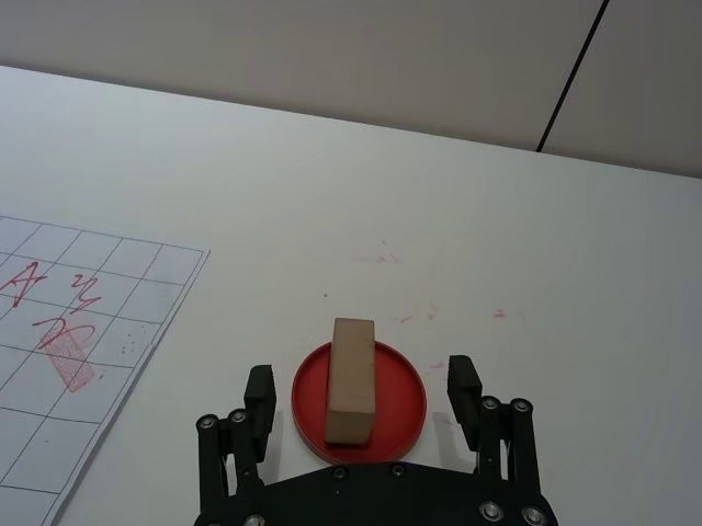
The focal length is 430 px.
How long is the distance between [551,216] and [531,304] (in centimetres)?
10.2

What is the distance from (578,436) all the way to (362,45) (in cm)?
32.7

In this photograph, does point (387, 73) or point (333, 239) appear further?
point (387, 73)

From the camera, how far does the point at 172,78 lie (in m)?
0.41

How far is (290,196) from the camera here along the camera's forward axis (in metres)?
0.32

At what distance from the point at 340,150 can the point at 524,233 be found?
0.16 m

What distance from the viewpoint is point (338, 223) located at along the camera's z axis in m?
0.31

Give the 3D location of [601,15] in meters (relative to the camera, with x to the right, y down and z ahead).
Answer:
(0.190, -0.187, 0.322)

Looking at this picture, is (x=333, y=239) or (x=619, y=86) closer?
(x=333, y=239)

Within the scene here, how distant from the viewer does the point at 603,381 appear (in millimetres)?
232

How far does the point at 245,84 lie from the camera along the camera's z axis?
40.5 cm

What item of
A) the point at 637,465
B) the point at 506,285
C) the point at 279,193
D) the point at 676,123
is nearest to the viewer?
the point at 637,465

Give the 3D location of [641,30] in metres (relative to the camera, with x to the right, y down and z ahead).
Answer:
(0.222, -0.178, 0.326)

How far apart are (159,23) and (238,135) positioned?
0.12 m

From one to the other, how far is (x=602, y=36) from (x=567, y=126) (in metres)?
0.08

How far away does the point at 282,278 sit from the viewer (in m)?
0.26

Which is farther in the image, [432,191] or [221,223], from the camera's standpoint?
[432,191]

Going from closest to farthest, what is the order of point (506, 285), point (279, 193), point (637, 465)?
point (637, 465) < point (506, 285) < point (279, 193)

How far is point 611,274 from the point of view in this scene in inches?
11.65

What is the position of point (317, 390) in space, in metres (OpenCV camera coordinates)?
(-0.015, 0.060, 0.204)

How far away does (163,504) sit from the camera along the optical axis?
0.548ft

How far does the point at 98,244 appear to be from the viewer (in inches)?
10.25
